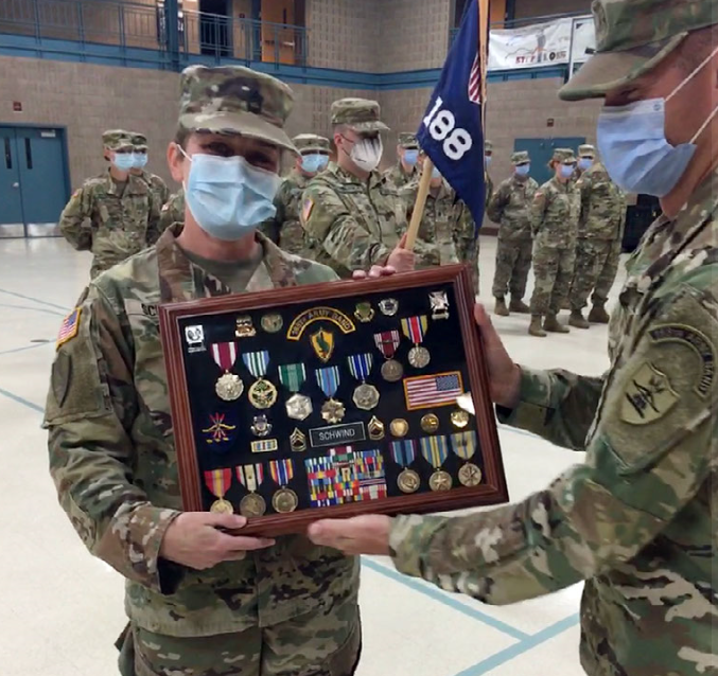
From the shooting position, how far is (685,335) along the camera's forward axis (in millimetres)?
915

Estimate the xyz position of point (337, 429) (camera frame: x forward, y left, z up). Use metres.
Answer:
(1.25, 0.04, -0.16)

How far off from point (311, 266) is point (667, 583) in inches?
37.7

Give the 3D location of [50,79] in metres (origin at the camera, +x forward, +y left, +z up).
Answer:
(14.58, 6.33, 5.30)

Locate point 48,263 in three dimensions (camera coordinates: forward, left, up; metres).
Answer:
(11.45, 5.01, 1.20)

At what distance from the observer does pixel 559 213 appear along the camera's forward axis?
7.39m

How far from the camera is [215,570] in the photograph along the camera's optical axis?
1379 mm

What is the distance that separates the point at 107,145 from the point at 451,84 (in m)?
4.30

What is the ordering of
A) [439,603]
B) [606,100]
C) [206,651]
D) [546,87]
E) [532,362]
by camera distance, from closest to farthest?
[606,100], [206,651], [439,603], [532,362], [546,87]

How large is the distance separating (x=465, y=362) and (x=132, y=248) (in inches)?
194

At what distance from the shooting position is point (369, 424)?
1259 millimetres

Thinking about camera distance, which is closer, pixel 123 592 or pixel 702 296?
pixel 702 296

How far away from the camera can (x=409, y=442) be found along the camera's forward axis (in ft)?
4.15

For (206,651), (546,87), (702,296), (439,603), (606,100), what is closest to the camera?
(702,296)

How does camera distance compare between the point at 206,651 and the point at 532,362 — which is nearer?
the point at 206,651

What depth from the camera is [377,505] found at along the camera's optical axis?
122 centimetres

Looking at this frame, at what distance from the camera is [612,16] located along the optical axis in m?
1.05

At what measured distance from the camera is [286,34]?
741 inches

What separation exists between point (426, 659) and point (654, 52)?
6.92 ft

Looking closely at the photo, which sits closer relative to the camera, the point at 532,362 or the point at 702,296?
the point at 702,296

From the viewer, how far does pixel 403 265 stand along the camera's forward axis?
261cm

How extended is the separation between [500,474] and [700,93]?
69 centimetres

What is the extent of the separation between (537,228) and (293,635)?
666 cm
